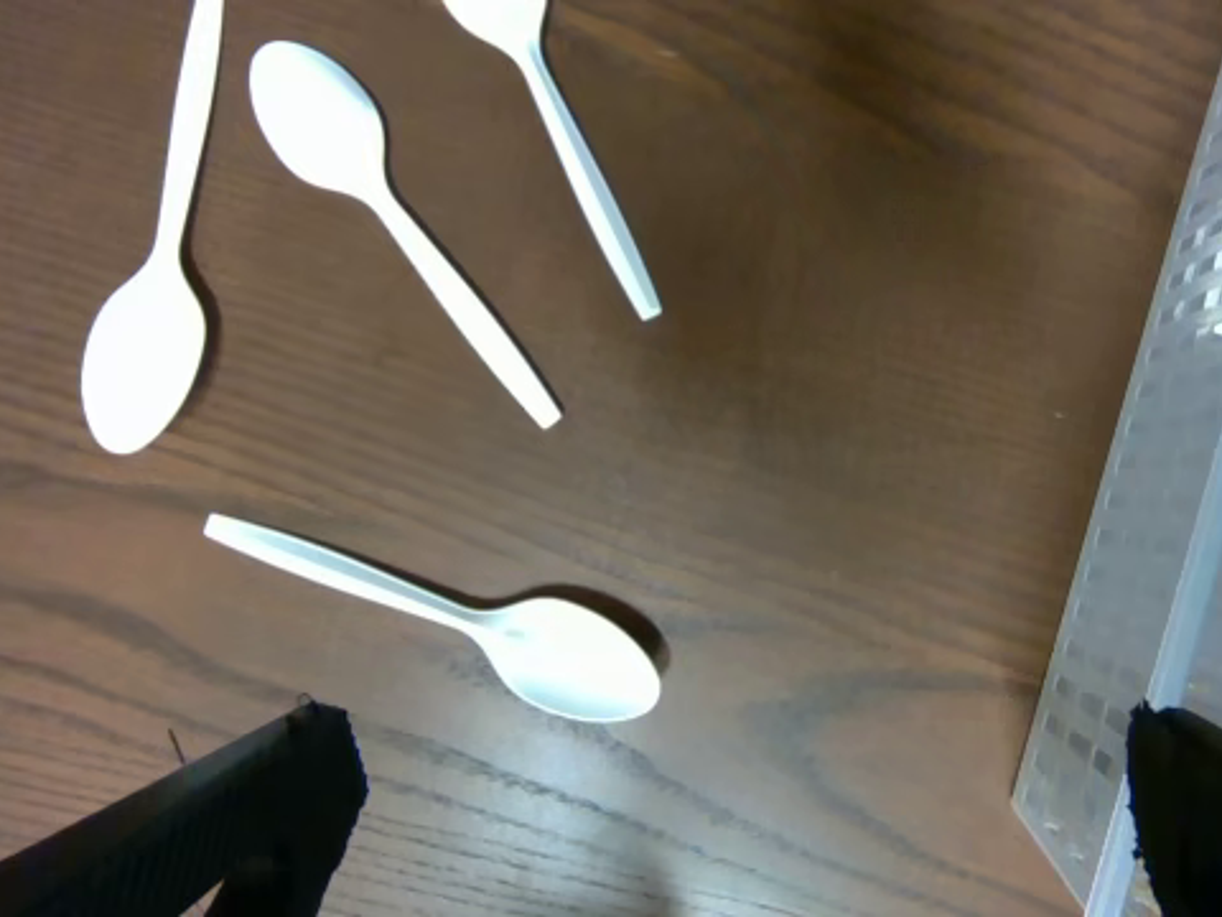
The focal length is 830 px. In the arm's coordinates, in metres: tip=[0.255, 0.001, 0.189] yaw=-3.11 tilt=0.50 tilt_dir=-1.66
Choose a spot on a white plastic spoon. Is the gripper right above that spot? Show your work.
White plastic spoon: pixel (148, 334)
Where the gripper would land: (693, 574)
Gap right in the image ≈ -0.187 m
Gap up in the image ≈ 0.080 m
Image right, in the arm's axes = (cos(yaw), sin(yaw)) = (cos(-3.11), sin(-3.11)) = (-1.000, -0.032)
Image up, in the arm's axes = (-sin(yaw), cos(yaw)) = (0.032, -1.000)
Move = gap right × image right + gap up × image up = -0.187 × (-1.000, -0.032) + 0.080 × (0.032, -1.000) = (0.190, -0.074) m
New position = tip + move = (0.255, 0.001) + (0.190, -0.074) = (0.445, -0.073) m
Distance to move = √(0.190² + (-0.074)²) = 0.204 m
Lined up (within 0.02 m)? 0.204 ≥ 0.02, so no
